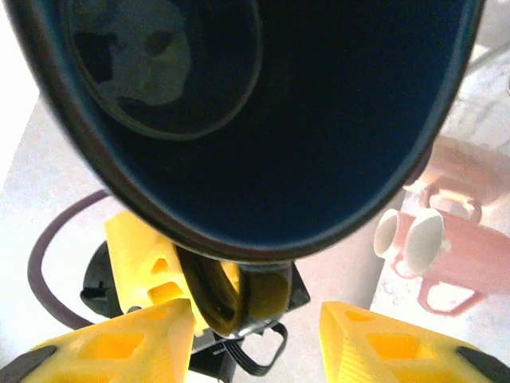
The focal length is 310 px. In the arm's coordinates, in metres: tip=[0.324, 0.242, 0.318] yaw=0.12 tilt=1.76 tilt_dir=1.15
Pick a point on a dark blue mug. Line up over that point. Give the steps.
Dark blue mug: at (256, 127)
Spot straight below the gripper: (256, 315)
Gap right in the picture ~ 0.061 m
Gap up in the picture ~ 0.020 m
Picture right, in the arm's axes = (cos(yaw), sin(yaw)) = (cos(0.12), sin(0.12)) = (0.993, 0.120)
Picture up, in the arm's axes = (-sin(yaw), cos(yaw)) = (-0.120, 0.993)
Move = gap right * picture right + gap up * picture up = 0.061 * (0.993, 0.120) + 0.020 * (-0.120, 0.993) = (0.058, 0.027) m
New position = tip + move = (0.324, 0.242) + (0.058, 0.027) = (0.382, 0.269) m
Distance to move = sqrt(0.058**2 + 0.027**2) = 0.064 m
Lined up to begin with (within 0.02 m)? 0.064 >= 0.02, so no
